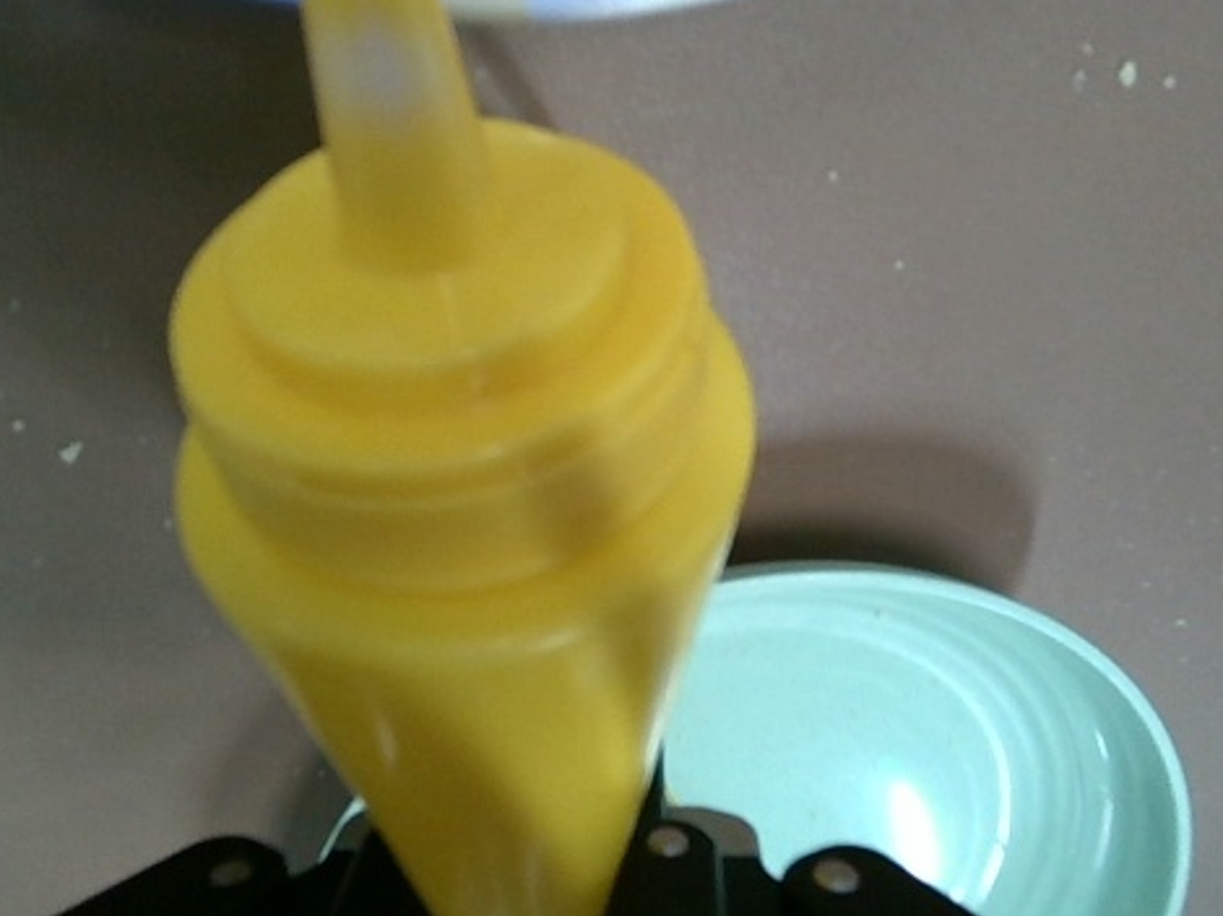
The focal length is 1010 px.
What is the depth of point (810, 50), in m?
0.15
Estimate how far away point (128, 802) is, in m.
0.20
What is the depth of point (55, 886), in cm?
20.6
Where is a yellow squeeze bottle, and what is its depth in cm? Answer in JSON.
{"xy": [464, 461], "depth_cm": 8.5}
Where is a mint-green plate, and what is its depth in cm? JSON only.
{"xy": [917, 719], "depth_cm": 24.9}
